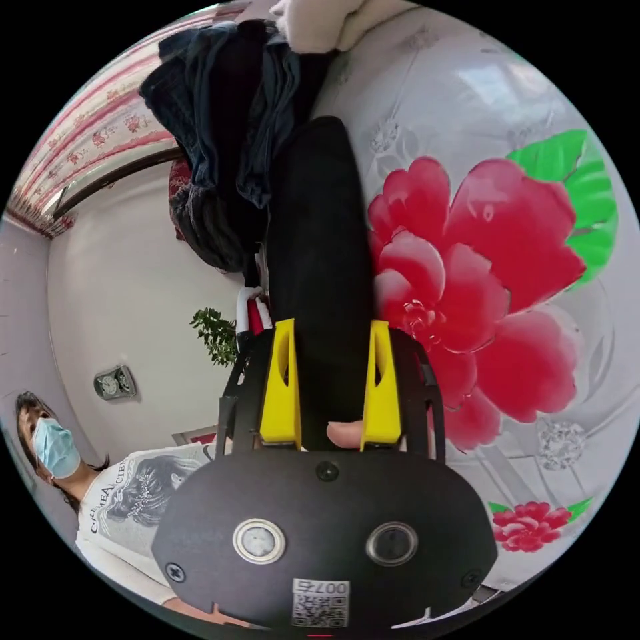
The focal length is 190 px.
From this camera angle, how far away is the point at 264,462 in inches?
1.80

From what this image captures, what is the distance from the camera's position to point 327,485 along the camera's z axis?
4.1cm
